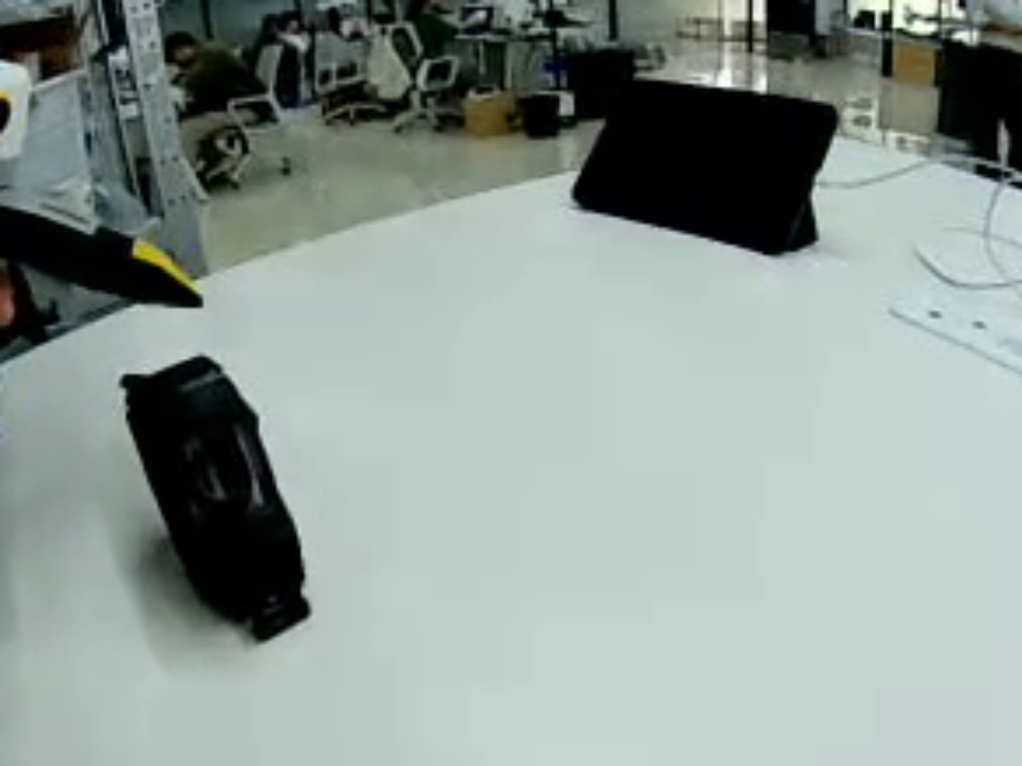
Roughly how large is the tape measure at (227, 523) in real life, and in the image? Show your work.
Actual size ≈ 11.1 cm
Opposite edges: (171, 364), (268, 637)
Size in pixels = √((268 - 171)² + (637 - 364)²) = 290 px
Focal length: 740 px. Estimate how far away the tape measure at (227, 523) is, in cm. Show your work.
Depth = focal length · actual size / size in pixels = 740 · 11.1 / 290 = 28.3 cm
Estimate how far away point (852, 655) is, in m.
0.23
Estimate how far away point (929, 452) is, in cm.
32.2
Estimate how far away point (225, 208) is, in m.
3.57
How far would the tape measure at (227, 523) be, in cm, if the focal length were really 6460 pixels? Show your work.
Depth = focal length · actual size / size in pixels = 6460 · 11.1 / 290 = 247.3 cm
